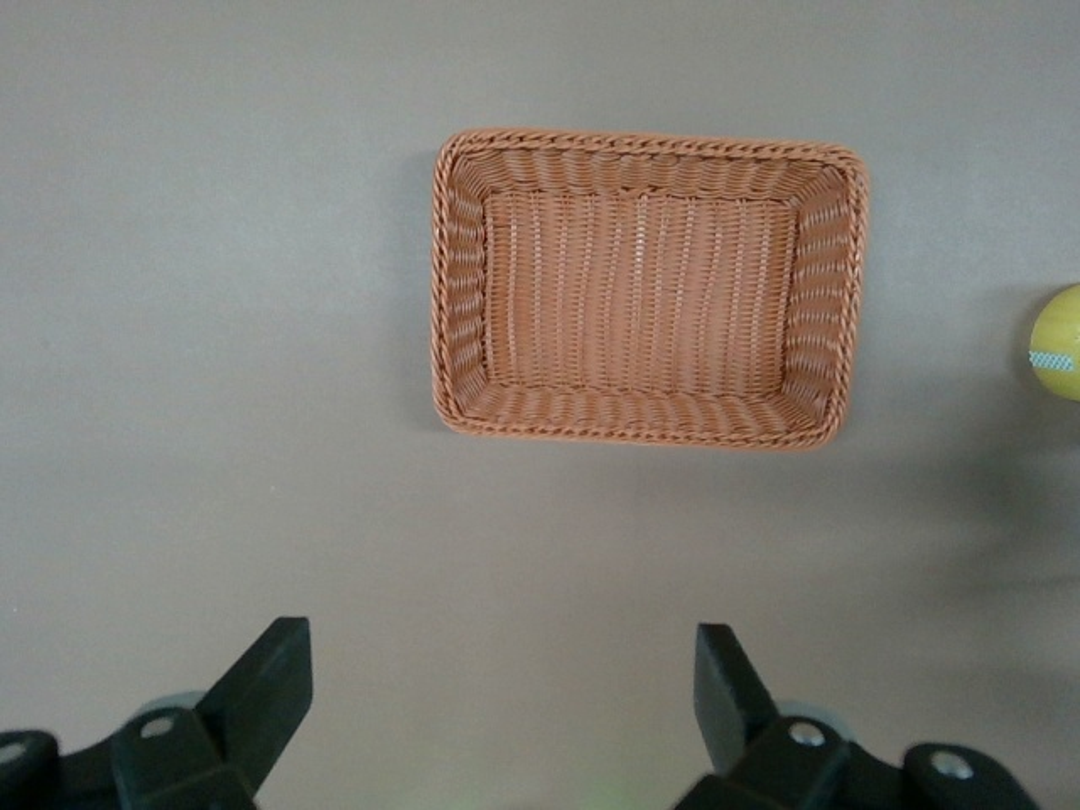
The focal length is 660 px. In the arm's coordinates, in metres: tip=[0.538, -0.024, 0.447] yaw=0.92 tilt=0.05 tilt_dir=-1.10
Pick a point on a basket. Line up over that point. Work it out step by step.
Basket: at (642, 142)
Where the gripper would land: (544, 423)
Gap right in the picture ≈ 0.081 m
Gap up in the picture ≈ 0.222 m
Picture right, in the arm's axes = (cos(yaw), sin(yaw)) = (cos(0.92), sin(0.92)) = (0.606, 0.796)
Picture up, in the arm's axes = (-sin(yaw), cos(yaw)) = (-0.796, 0.606)
Move = gap right · picture right + gap up · picture up = 0.081 · (0.606, 0.796) + 0.222 · (-0.796, 0.606) = (-0.128, 0.199) m
New position = tip + move = (0.538, -0.024) + (-0.128, 0.199) = (0.410, 0.175) m
Distance to move = √((-0.128)² + 0.199²) = 0.237 m
Lined up to begin with (within 0.02 m)? 0.237 ≥ 0.02, so no
